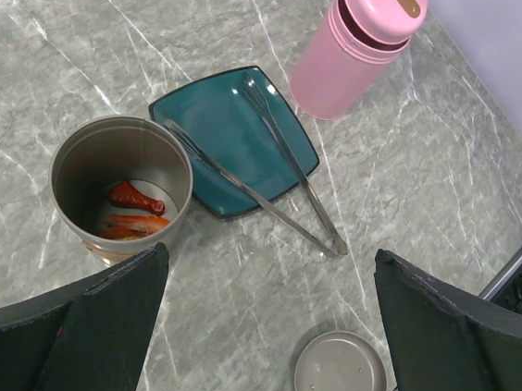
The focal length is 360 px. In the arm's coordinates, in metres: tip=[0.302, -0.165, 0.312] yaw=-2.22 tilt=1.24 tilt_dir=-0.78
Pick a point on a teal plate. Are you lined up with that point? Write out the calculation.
Teal plate: at (216, 114)
Going straight down, the gripper lands at: (192, 307)
Offset right in the picture ≈ 0.006 m
Offset up in the picture ≈ 0.245 m
Picture right, in the arm's axes = (cos(yaw), sin(yaw)) = (cos(-2.22), sin(-2.22)) = (-0.605, -0.797)
Picture up, in the arm's axes = (-sin(yaw), cos(yaw)) = (0.797, -0.605)
Move = offset right × picture right + offset up × picture up = 0.006 × (-0.605, -0.797) + 0.245 × (0.797, -0.605) = (0.192, -0.153) m
Target = tip + move = (0.302, -0.165) + (0.192, -0.153) = (0.494, -0.318) m
Length of the move = √(0.192² + (-0.153)²) = 0.246 m
Lined up (within 0.02 m)? 0.246 ≥ 0.02, so no
